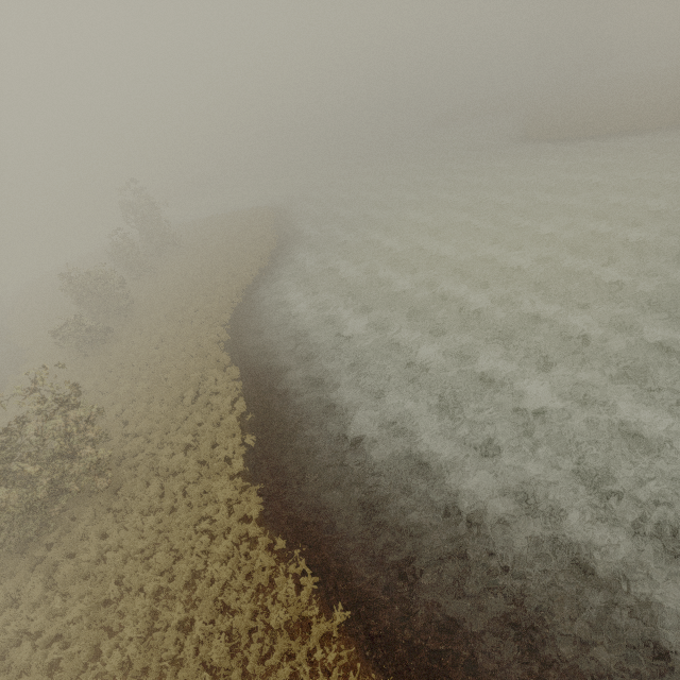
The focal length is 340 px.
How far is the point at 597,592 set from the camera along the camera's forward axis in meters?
8.70

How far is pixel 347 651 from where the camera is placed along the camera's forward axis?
8805 millimetres

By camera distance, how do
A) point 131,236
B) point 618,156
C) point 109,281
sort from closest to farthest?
point 109,281
point 618,156
point 131,236

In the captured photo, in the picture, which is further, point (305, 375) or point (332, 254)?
point (332, 254)

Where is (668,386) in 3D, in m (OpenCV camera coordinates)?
(12.43, 1.75, 12.85)

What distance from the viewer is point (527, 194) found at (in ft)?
100

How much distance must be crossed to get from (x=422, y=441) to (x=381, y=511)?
3.13 metres

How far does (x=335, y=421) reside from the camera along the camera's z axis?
49.0ft

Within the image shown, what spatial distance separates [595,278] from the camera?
1903 centimetres

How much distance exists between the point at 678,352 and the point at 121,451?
2477 centimetres

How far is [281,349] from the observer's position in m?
20.0

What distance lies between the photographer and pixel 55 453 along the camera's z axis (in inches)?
502

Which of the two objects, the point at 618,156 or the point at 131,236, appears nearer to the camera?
the point at 618,156

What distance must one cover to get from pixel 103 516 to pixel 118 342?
15.1 m

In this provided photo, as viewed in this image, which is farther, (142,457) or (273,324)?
(273,324)

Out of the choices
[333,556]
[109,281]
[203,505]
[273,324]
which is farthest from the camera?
[109,281]

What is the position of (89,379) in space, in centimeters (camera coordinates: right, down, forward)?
(-1550, 247, 2106)

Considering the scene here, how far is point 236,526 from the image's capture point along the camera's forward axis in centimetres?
1188

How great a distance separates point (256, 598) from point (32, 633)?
753cm
